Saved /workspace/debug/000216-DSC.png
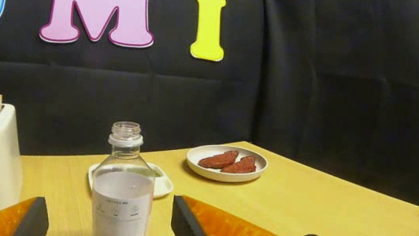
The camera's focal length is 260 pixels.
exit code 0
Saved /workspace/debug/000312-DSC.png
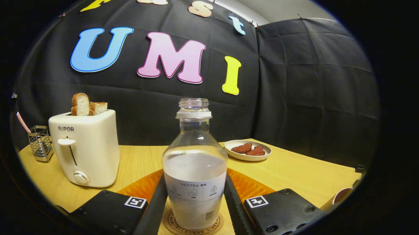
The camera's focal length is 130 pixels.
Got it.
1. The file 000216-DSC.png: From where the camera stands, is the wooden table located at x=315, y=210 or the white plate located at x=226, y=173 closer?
the wooden table
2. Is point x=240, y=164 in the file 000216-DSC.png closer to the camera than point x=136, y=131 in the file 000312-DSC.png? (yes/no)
no
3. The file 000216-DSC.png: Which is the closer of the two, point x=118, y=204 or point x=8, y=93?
point x=118, y=204
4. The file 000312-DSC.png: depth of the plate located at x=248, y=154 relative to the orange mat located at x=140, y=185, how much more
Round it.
33 centimeters
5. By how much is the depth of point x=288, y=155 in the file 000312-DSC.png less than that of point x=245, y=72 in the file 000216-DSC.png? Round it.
59 centimeters
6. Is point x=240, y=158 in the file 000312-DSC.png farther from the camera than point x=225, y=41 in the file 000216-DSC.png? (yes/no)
no
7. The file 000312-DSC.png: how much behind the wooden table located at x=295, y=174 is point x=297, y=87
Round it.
51 centimeters
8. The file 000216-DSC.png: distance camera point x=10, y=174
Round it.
25 centimeters
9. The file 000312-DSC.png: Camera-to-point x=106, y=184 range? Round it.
14 centimeters
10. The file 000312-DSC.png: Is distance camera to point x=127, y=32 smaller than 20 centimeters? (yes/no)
no
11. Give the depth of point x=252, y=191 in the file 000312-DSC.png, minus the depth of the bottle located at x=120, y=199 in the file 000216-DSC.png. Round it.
-12 centimeters
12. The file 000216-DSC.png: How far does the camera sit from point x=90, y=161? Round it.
52 centimeters
